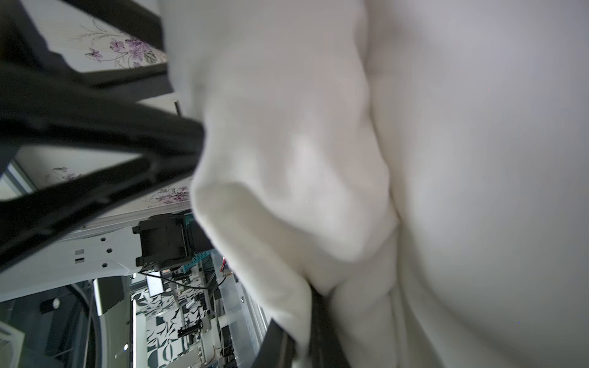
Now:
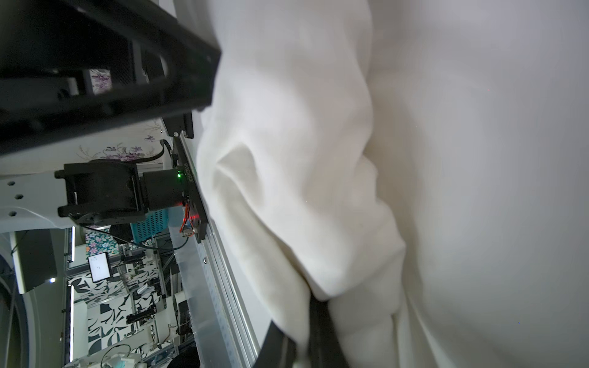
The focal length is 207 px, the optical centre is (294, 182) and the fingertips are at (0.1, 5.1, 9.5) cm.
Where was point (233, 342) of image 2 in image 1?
out of view
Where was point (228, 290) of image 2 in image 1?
[260, 323]
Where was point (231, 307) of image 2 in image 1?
[262, 334]
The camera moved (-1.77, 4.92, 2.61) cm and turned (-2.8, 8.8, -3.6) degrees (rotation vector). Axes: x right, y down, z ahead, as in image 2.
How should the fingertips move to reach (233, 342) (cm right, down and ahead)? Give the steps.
In image 1: out of view, so can't triangulate
Depth by eye: about 28.8 cm
Right of the camera: about -8.6 cm
Down from the camera: about 20.7 cm
From the fingertips = (right, down, depth) - fingertips = (-8.6, 20.7, 28.8) - (0.1, 5.1, 9.5) = (-8.7, 15.6, 19.3) cm
Would the fingertips close on that exact spot? no
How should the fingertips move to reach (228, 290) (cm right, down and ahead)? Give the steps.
In image 1: (260, 323)
Lens distortion: small, but non-square pixels can throw off triangulation
Depth by eye: about 27.4 cm
Right of the camera: about -8.9 cm
Down from the camera: about 13.3 cm
From the fingertips = (right, down, depth) - fingertips = (-8.9, 13.3, 27.4) - (0.1, 5.1, 9.5) = (-9.0, 8.2, 17.9) cm
Would the fingertips close on that exact spot? no
